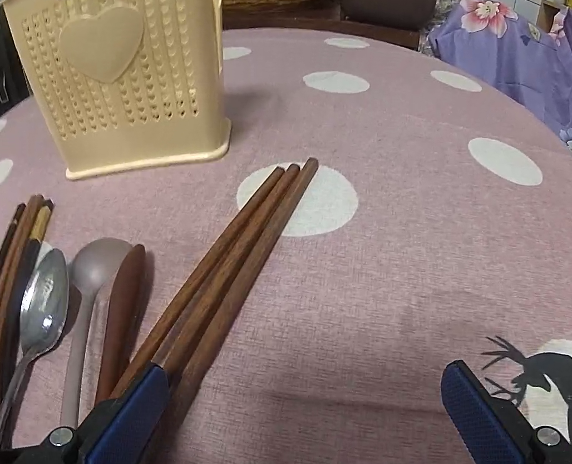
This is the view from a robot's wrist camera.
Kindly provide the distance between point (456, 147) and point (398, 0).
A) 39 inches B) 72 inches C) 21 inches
C
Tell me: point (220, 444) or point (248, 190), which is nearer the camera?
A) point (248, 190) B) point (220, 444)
B
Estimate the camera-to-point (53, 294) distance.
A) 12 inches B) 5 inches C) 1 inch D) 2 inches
B
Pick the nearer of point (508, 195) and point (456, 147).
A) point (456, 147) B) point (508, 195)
B
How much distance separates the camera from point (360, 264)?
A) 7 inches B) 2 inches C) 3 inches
A
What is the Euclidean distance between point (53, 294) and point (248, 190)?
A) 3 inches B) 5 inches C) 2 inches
B
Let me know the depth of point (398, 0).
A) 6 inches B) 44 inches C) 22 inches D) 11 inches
C
